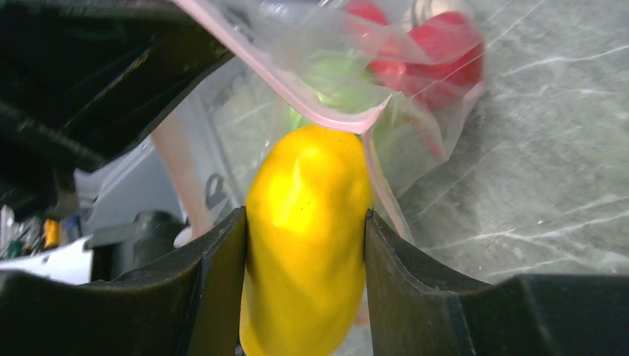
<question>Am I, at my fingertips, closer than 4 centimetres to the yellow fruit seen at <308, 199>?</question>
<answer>yes</answer>
